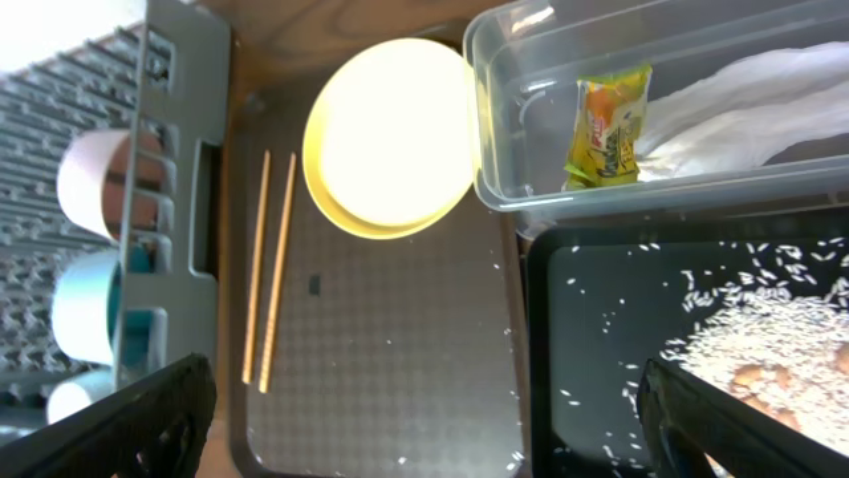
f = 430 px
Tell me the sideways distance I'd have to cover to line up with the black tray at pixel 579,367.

Right by 0.116 meters

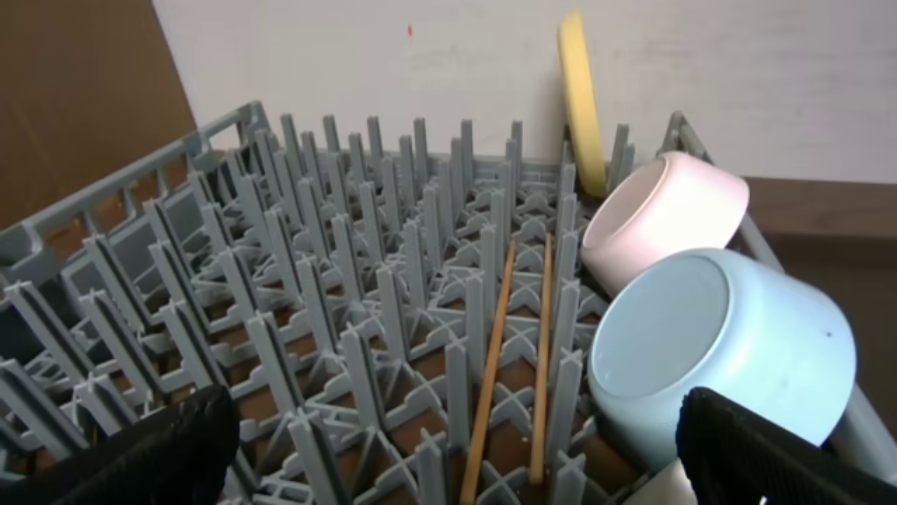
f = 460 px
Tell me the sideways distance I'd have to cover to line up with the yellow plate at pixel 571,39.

Right by 0.103 meters

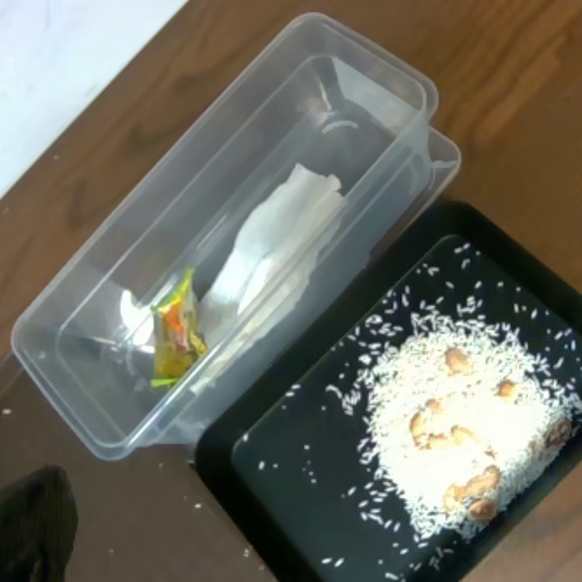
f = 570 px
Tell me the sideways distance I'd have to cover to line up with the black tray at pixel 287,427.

Left by 0.046 meters

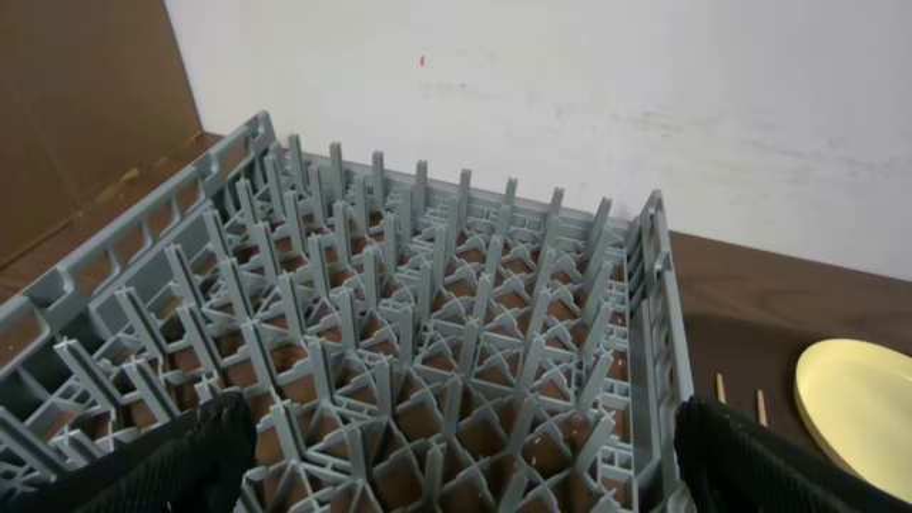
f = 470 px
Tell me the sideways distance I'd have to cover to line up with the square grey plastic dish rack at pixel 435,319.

Left by 0.024 meters

